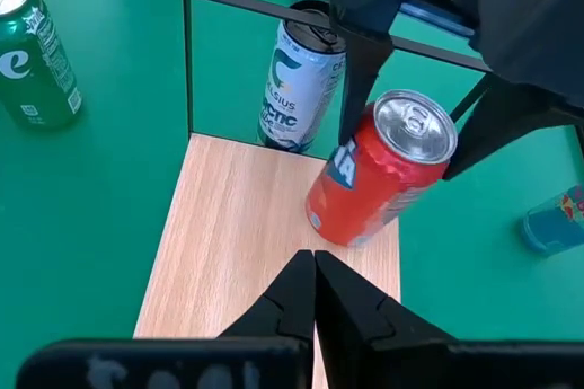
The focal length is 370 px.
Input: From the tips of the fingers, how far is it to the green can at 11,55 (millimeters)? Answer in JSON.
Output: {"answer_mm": 289}
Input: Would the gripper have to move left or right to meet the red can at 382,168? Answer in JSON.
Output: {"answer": "right"}
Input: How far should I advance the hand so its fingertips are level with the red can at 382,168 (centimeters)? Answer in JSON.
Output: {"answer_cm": 11}
